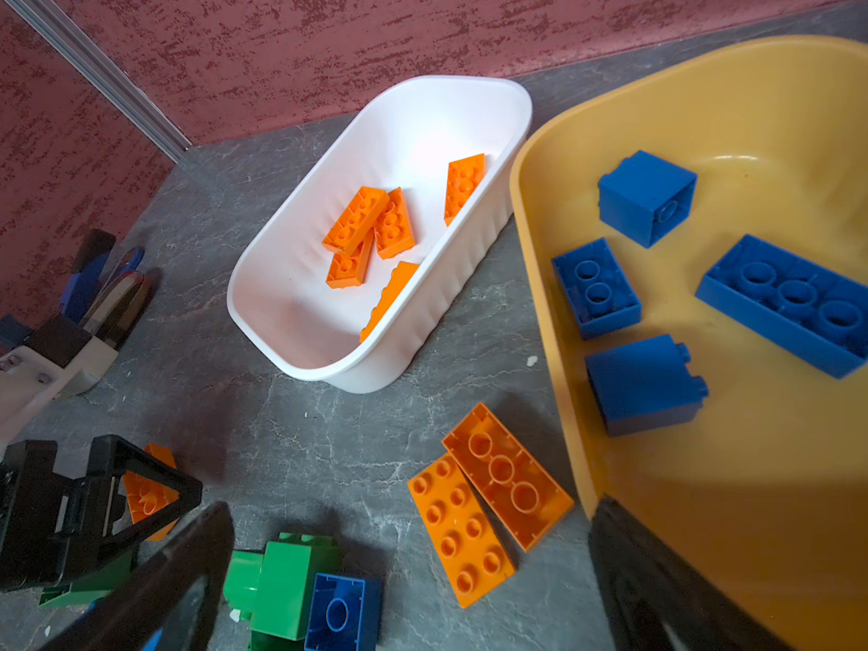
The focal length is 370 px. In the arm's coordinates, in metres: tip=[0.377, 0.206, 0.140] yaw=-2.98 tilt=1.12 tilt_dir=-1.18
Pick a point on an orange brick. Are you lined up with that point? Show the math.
Orange brick: pixel (475, 559)
Going straight down, the gripper lands at: (501, 551)
Error right in the picture ~ -0.014 m
Error up in the picture ~ -0.003 m
Picture right, in the arm's axes = (cos(yaw), sin(yaw)) = (cos(-2.98), sin(-2.98)) = (-0.987, -0.161)
Picture up, in the arm's axes = (-sin(yaw), cos(yaw)) = (0.161, -0.987)
Move = error right * picture right + error up * picture up = -0.014 * (-0.987, -0.161) + (-0.003) * (0.161, -0.987) = (0.013, 0.005) m
Target = tip + move = (0.377, 0.206) + (0.013, 0.005) = (0.390, 0.211) m
Distance to move = sqrt(0.013**2 + 0.005**2) = 0.014 m
Lined up (within 0.02 m)? 0.014 < 0.02, so yes
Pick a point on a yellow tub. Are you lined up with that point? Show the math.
Yellow tub: pixel (786, 489)
Going straight down, the gripper lands at: (501, 551)
Error right in the picture ~ 0.123 m
Error up in the picture ~ 0.017 m
Picture right, in the arm's axes = (cos(yaw), sin(yaw)) = (cos(-2.98), sin(-2.98)) = (-0.987, -0.161)
Picture up, in the arm's axes = (-sin(yaw), cos(yaw)) = (0.161, -0.987)
Move = error right * picture right + error up * picture up = 0.123 * (-0.987, -0.161) + 0.017 * (0.161, -0.987) = (-0.119, -0.037) m
Target = tip + move = (0.377, 0.206) + (-0.119, -0.037) = (0.258, 0.169) m
Distance to move = sqrt((-0.119)**2 + (-0.037)**2) = 0.125 m
Lined up (within 0.02 m)? 0.125 >= 0.02, so no
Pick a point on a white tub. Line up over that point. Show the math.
White tub: pixel (435, 120)
Going straight down, the gripper lands at: (501, 551)
Error right in the picture ~ -0.002 m
Error up in the picture ~ 0.309 m
Picture right, in the arm's axes = (cos(yaw), sin(yaw)) = (cos(-2.98), sin(-2.98)) = (-0.987, -0.161)
Picture up, in the arm's axes = (-sin(yaw), cos(yaw)) = (0.161, -0.987)
Move = error right * picture right + error up * picture up = -0.002 * (-0.987, -0.161) + 0.309 * (0.161, -0.987) = (0.052, -0.305) m
Target = tip + move = (0.377, 0.206) + (0.052, -0.305) = (0.429, -0.099) m
Distance to move = sqrt(0.052**2 + (-0.305)**2) = 0.309 m
Lined up already (within 0.02 m)? 0.309 >= 0.02, so no
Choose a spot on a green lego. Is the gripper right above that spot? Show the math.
Green lego: pixel (63, 598)
Going straight down, the gripper lands at: (501, 551)
Error right in the picture ~ -0.294 m
Error up in the picture ~ -0.018 m
Picture right, in the arm's axes = (cos(yaw), sin(yaw)) = (cos(-2.98), sin(-2.98)) = (-0.987, -0.161)
Picture up, in the arm's axes = (-sin(yaw), cos(yaw)) = (0.161, -0.987)
Move = error right * picture right + error up * picture up = -0.294 * (-0.987, -0.161) + (-0.018) * (0.161, -0.987) = (0.287, 0.065) m
Target = tip + move = (0.377, 0.206) + (0.287, 0.065) = (0.664, 0.271) m
Distance to move = sqrt(0.287**2 + 0.065**2) = 0.294 m
Lined up (within 0.02 m)? 0.294 >= 0.02, so no
